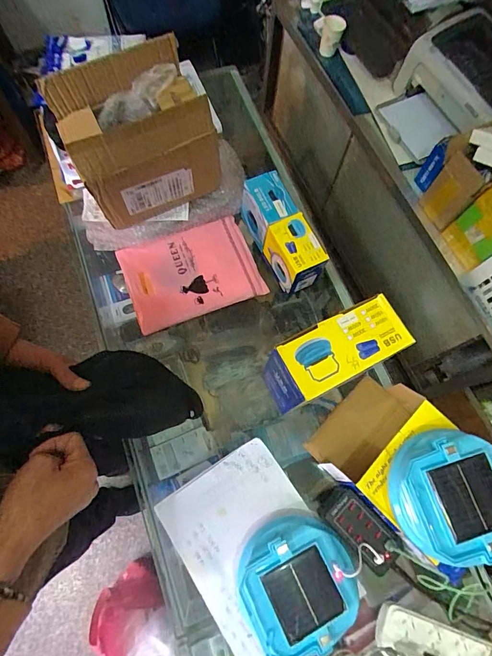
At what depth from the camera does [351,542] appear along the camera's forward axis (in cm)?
57.1

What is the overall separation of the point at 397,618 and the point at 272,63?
1.868 m

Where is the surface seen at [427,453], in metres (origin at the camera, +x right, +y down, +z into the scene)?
(0.254, 0.175, 0.528)

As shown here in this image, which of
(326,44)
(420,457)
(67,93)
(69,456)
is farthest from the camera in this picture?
(326,44)

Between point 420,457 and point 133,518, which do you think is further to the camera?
point 133,518

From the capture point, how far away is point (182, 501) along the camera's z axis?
63.0 cm

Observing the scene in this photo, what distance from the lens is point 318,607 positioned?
52.9cm

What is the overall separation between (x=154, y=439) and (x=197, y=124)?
570mm

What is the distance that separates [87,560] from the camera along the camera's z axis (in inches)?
50.87

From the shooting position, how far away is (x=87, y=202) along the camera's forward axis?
763 millimetres

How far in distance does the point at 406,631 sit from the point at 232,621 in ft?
0.846

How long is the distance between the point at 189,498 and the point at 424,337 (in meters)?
0.961

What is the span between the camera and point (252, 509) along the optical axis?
636mm

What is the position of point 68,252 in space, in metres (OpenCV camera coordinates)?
(-0.799, -0.340, 1.696)

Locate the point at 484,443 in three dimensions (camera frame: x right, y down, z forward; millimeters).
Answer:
(338, 164, 536)

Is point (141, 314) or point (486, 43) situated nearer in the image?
point (141, 314)

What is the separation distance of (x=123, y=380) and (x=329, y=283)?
24.18 inches

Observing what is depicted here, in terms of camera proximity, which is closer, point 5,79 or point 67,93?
point 67,93

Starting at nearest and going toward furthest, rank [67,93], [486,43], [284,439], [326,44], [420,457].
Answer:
[420,457] < [67,93] < [284,439] < [486,43] < [326,44]

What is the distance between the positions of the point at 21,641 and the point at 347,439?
51.88 inches

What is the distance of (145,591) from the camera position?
108.1 centimetres

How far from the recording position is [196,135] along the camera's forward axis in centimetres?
60.4

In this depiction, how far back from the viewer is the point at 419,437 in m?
0.565
